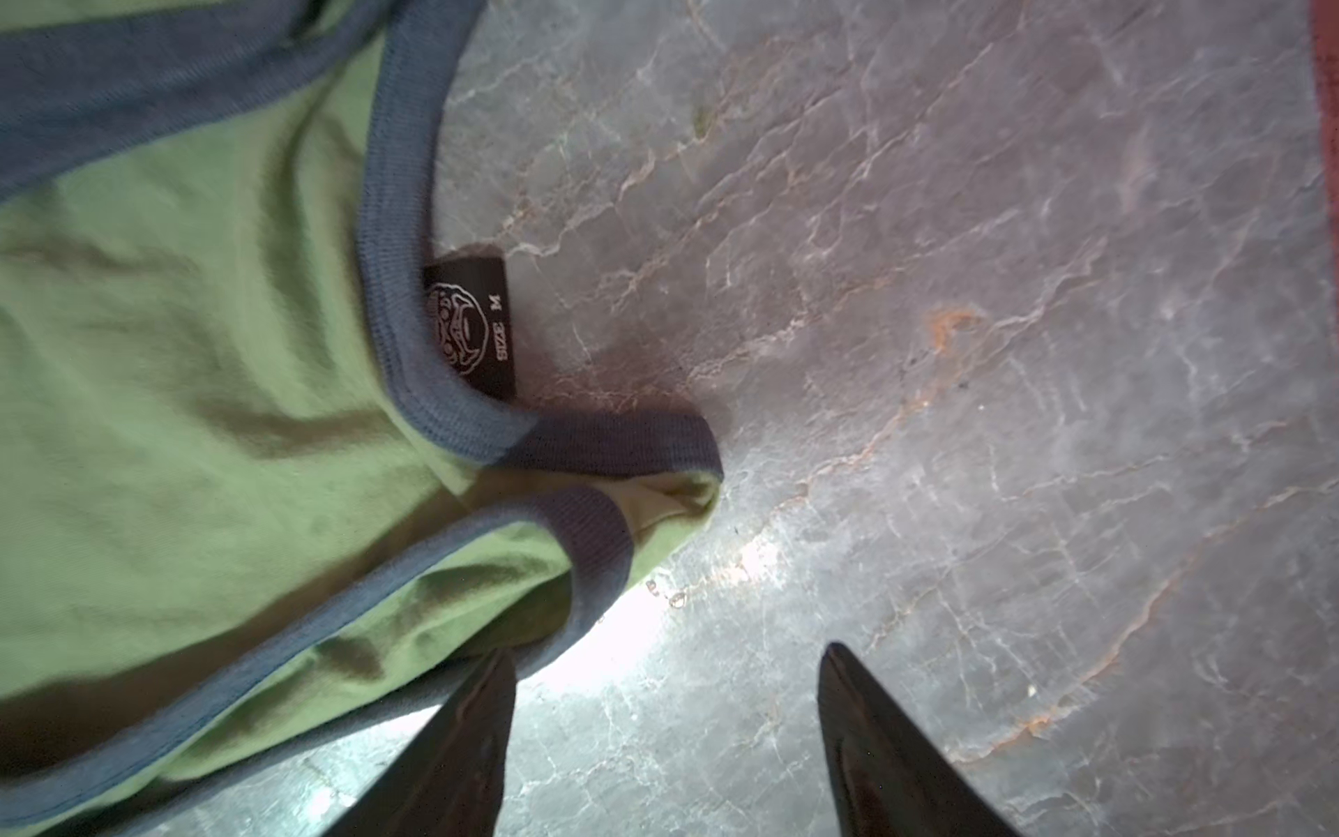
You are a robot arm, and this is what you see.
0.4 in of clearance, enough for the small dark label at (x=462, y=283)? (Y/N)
N

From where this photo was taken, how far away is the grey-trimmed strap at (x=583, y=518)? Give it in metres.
Around 0.126 m

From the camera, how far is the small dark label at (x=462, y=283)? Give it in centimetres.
Around 14.0 cm

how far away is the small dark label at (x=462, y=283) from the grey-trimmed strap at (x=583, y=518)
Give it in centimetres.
Around 7.4 cm

